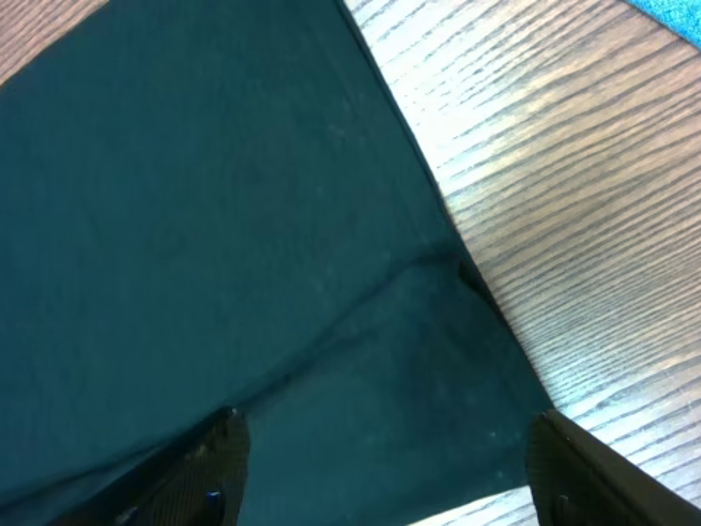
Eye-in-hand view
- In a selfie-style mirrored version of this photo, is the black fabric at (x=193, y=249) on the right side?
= yes
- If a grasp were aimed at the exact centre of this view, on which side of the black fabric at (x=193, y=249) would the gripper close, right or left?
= right
